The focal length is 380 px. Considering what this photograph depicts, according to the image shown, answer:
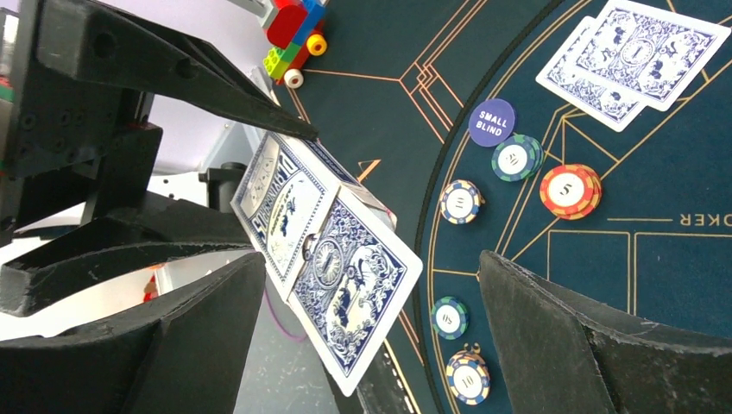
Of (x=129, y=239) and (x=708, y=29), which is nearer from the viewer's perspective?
(x=129, y=239)

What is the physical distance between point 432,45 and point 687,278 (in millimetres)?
327

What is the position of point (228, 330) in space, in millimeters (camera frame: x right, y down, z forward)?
(-43, 35, 110)

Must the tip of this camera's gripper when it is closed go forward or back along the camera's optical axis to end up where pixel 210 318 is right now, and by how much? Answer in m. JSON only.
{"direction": "back", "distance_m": 0.050}

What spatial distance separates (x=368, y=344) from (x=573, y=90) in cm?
29.3

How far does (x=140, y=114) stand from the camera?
0.598ft

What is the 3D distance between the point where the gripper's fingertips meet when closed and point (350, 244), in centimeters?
1.5

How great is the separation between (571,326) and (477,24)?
1.263ft

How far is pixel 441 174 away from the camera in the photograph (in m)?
0.404

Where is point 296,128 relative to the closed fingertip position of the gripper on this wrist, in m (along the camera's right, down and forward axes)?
(-0.037, -0.069, 0.044)

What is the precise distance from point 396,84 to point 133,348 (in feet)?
1.434

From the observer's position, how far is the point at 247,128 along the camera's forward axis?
68.8 centimetres

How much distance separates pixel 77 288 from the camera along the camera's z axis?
0.489ft

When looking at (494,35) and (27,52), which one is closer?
(27,52)

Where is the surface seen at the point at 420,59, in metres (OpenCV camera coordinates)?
(0.056, -0.179, 0.436)

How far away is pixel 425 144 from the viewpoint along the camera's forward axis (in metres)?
0.423

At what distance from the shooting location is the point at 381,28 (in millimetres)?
481

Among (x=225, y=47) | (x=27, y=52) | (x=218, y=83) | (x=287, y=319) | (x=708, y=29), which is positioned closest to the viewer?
(x=27, y=52)

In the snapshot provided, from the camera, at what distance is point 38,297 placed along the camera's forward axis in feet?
0.441

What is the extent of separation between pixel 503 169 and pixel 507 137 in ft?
0.104

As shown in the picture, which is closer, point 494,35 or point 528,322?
point 528,322

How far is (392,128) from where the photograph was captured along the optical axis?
18.03 inches

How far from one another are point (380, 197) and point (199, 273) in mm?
477

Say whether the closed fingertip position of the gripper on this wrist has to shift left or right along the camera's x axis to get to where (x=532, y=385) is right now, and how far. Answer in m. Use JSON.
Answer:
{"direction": "right", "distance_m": 0.044}

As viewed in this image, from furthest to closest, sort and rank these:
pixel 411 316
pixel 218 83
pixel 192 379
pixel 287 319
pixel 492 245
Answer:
pixel 287 319, pixel 411 316, pixel 492 245, pixel 218 83, pixel 192 379

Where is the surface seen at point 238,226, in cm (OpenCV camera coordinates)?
(-7.8, 0.8, 21.9)

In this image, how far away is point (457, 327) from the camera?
36.7cm
